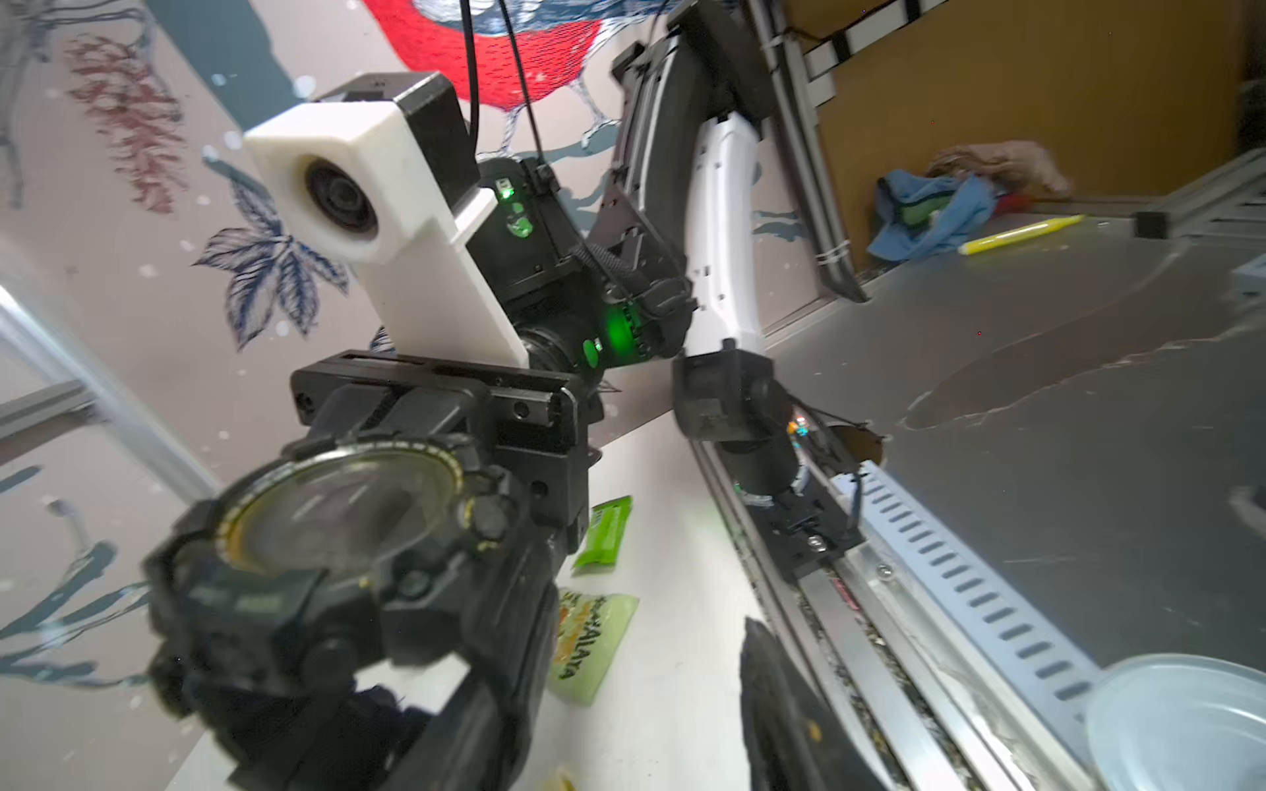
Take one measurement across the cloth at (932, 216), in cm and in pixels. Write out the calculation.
Physical size ≈ 10.3 cm
Opposite edges: (929, 254), (935, 179)
Size in the image = √((935 - 929)² + (254 - 179)²) = 75 px
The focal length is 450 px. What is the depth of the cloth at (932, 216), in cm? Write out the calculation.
Distance = focal length × physical size / size in the image = 450 × 10.3 / 75 = 61.8 cm
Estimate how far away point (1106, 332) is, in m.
0.389
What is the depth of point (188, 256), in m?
0.565
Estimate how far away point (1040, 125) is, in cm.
68.9
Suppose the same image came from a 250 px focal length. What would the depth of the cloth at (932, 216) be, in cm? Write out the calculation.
Distance = focal length × physical size / size in the image = 250 × 10.3 / 75 = 34.3 cm
